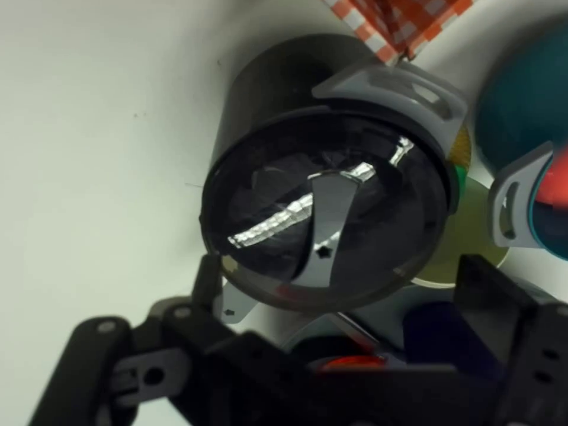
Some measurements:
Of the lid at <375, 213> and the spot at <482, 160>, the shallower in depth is the lid at <375, 213>.
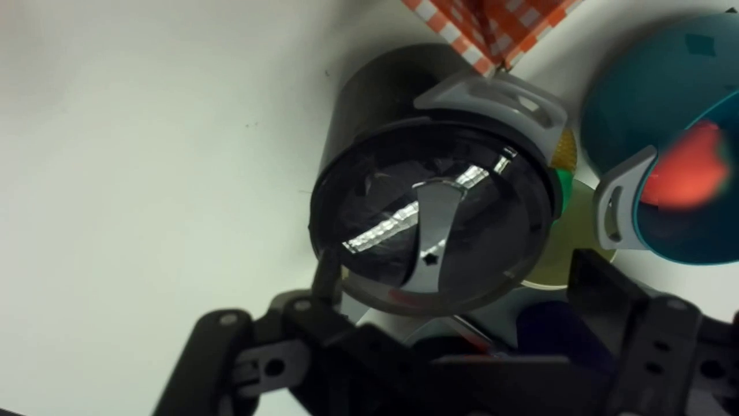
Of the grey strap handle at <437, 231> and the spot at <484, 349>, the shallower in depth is the grey strap handle at <437, 231>.
